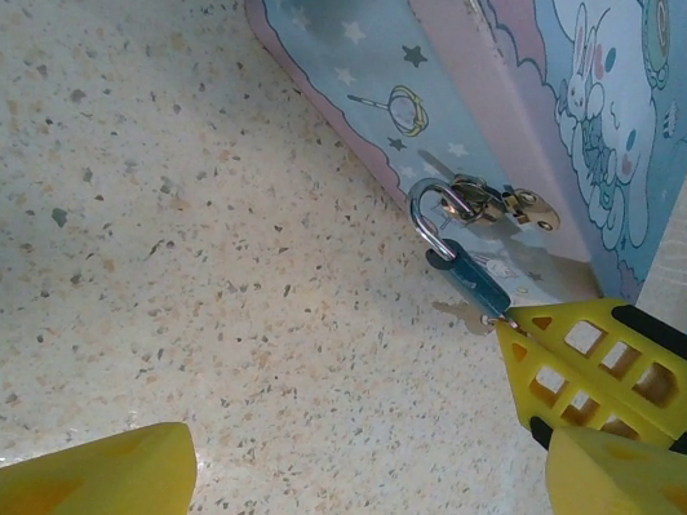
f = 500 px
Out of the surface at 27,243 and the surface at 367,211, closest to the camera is the surface at 27,243.
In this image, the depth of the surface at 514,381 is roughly sixteen centimetres.
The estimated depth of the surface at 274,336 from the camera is seventeen centimetres.
